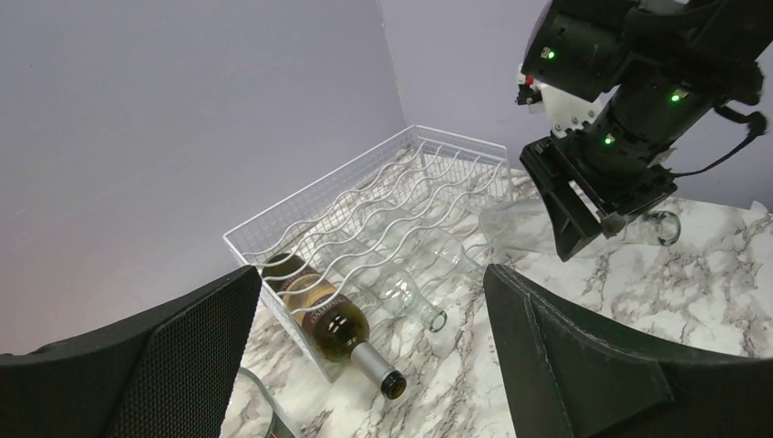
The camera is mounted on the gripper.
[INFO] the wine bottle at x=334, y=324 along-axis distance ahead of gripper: 5 in
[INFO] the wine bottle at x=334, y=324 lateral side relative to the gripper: left
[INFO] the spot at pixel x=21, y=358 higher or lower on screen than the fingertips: lower
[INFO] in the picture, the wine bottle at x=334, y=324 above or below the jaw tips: below
